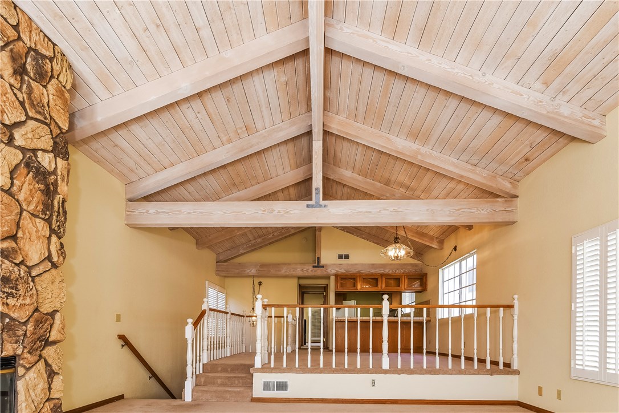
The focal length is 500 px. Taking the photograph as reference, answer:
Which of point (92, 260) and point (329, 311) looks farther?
point (329, 311)

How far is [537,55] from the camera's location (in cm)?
415

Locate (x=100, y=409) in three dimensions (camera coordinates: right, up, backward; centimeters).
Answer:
(-234, -227, -563)

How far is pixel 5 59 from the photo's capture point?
11.3 feet

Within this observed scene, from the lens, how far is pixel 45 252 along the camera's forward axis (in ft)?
12.9

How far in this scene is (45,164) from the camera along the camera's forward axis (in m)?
3.93

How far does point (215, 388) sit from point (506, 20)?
535cm

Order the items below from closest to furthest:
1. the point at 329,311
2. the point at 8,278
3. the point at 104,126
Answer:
1. the point at 8,278
2. the point at 104,126
3. the point at 329,311

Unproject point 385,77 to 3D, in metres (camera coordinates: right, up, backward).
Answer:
(0.80, 1.37, -5.36)

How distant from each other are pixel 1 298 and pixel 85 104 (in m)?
2.14

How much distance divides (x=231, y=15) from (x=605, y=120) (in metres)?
3.42

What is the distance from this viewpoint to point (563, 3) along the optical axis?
3.61 m

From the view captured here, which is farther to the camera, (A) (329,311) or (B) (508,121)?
(A) (329,311)

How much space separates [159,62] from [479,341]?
5889 millimetres

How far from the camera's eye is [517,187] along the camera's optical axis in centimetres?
639

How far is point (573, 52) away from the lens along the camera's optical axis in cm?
397

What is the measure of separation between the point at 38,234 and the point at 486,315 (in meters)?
5.63

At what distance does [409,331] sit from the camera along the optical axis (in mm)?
10414

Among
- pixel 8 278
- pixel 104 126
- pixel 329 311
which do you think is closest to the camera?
pixel 8 278

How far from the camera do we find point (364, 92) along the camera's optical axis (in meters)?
5.71

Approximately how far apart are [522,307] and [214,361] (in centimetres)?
428

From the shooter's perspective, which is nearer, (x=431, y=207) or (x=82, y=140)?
(x=82, y=140)

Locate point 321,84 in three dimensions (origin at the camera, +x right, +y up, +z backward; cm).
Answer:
(13, 126, -520)
